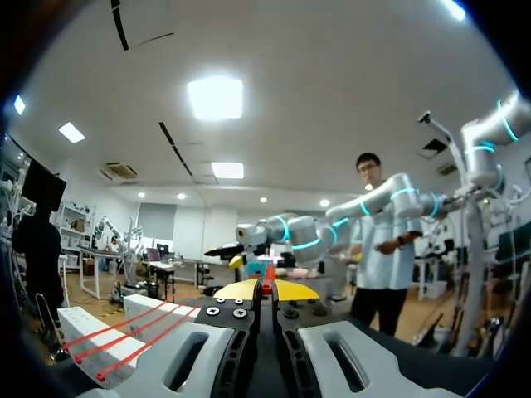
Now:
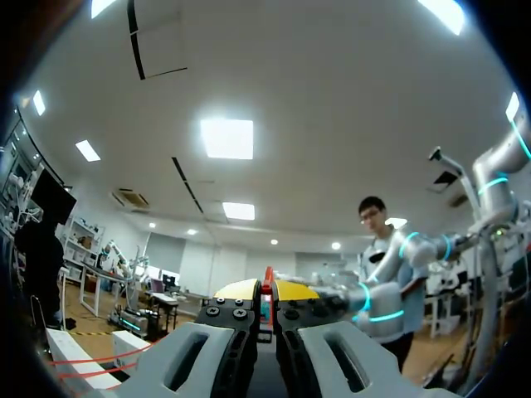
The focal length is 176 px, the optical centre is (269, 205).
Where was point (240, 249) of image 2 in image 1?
[230, 209]
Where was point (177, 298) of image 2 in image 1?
[173, 263]
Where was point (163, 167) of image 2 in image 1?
[150, 134]
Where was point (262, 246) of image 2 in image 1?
[252, 205]
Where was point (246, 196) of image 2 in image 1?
[235, 155]
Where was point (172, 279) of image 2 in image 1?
[166, 246]
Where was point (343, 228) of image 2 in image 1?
[332, 186]
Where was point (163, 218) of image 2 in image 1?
[152, 186]
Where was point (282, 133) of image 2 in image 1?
[271, 91]
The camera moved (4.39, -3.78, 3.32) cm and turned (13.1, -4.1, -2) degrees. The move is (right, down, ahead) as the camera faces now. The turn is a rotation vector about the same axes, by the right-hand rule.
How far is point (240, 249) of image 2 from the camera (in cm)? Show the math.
Match in image 1: (230, 209)
Lens distortion: small
Without the rotation = (230, 209) rotated by (-13.1, 4.1, 2) degrees = (241, 249)
Parallax in x = 241 - 240 = 1 px, too small to triangulate
Estimated depth ≈ 530.6 cm
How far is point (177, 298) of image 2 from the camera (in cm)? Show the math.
Match in image 1: (173, 263)
Lens distortion: too large to triangulate
Estimated depth ≈ 214.6 cm
